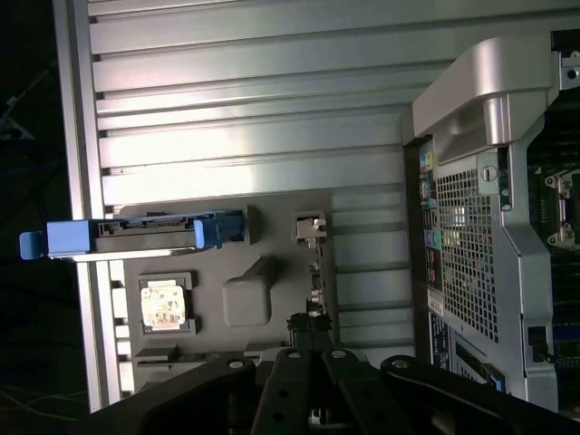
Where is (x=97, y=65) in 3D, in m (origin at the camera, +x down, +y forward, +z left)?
(-0.166, 0.374, 0.203)

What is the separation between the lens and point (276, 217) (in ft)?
1.185

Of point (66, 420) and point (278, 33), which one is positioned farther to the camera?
point (66, 420)

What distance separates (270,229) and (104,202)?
0.591 feet

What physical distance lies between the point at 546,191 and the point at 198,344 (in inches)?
14.74

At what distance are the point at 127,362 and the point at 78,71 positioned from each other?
1.043 ft

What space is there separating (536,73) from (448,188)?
0.108 metres

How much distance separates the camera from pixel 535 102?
0.628ft

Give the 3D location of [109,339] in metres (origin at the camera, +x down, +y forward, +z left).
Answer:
(0.126, 0.381, 0.194)

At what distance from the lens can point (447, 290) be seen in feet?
0.970

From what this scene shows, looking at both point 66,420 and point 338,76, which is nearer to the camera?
point 338,76

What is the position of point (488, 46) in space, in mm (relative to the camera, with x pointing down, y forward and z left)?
(-95, 191, -108)

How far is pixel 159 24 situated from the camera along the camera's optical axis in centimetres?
36.8

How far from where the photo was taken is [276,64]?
14.18 inches

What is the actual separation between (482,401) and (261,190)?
0.299m

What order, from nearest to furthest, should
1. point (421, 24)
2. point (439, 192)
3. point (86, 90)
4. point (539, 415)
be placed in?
1. point (539, 415)
2. point (439, 192)
3. point (421, 24)
4. point (86, 90)

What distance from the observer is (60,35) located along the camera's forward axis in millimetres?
376

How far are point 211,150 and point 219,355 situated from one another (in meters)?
0.209

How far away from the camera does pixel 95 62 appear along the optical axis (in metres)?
0.378

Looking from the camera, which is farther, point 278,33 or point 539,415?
point 278,33

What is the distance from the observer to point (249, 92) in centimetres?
36.3

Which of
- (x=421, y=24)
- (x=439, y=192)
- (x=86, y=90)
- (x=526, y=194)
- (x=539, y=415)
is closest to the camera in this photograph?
(x=539, y=415)

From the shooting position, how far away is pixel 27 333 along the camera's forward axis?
122.9 centimetres
